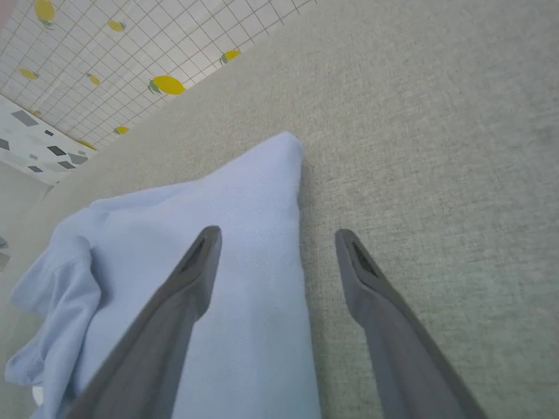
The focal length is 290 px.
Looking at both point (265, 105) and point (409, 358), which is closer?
point (409, 358)

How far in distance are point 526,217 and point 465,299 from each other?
39 mm

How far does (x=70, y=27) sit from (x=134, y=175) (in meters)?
0.74

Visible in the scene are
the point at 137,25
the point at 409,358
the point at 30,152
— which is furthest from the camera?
the point at 30,152

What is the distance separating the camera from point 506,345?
10.1 cm

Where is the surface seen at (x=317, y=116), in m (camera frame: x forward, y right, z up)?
(0.200, 0.026, 0.064)

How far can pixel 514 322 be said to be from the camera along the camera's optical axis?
10.2cm

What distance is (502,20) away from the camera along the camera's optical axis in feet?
0.52

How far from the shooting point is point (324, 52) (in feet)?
0.77

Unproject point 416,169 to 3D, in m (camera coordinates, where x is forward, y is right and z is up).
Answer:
(0.144, 0.067, 0.020)

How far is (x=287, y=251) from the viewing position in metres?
0.14

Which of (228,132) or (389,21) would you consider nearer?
(389,21)

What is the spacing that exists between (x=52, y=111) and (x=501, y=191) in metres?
1.34

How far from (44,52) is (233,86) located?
35.38 inches

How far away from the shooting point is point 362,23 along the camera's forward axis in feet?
0.74

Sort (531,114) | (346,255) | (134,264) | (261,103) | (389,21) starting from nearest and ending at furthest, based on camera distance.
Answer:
(346,255) → (531,114) → (134,264) → (389,21) → (261,103)

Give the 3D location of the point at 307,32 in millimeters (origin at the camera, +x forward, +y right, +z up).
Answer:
(269, 26, 167)

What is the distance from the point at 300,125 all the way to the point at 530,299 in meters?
0.15

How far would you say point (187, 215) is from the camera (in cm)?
17.2

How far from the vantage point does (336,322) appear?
0.13 metres

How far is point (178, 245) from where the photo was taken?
16.9cm

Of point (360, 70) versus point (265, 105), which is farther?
point (265, 105)

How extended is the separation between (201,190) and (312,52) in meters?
0.16
